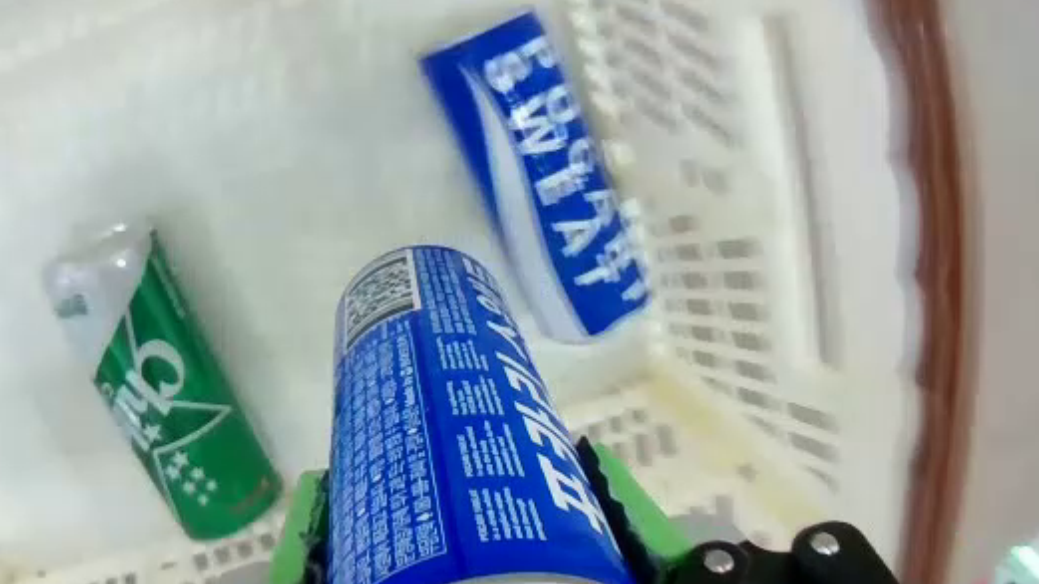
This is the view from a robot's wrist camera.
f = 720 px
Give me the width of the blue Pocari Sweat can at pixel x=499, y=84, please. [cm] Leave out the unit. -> 4.8
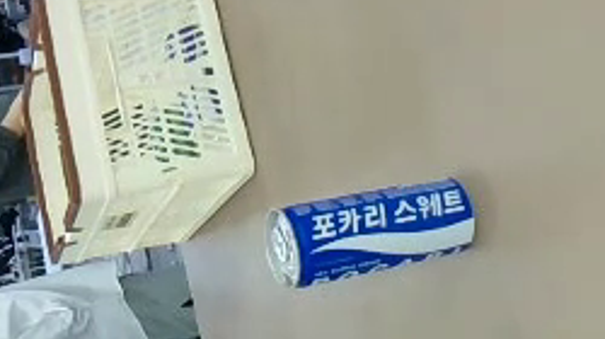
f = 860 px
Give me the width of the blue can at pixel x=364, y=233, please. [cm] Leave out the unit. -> 5.0
